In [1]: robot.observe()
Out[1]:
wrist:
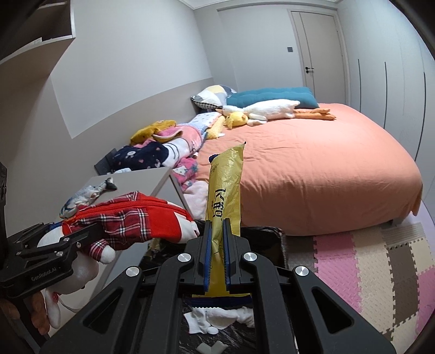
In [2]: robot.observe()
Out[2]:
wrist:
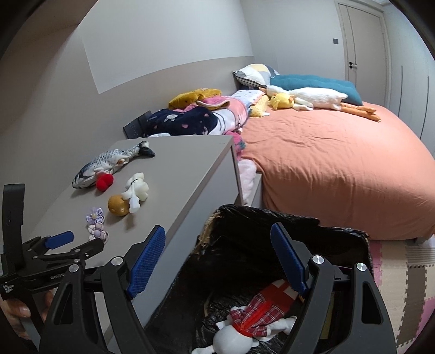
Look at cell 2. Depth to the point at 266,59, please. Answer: 204.4 centimeters
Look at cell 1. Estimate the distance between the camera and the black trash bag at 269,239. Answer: 34.0 centimeters
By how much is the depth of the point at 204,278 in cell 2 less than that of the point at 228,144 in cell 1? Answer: 86.5 centimeters
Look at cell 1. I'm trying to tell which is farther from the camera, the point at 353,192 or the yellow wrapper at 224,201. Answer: The point at 353,192
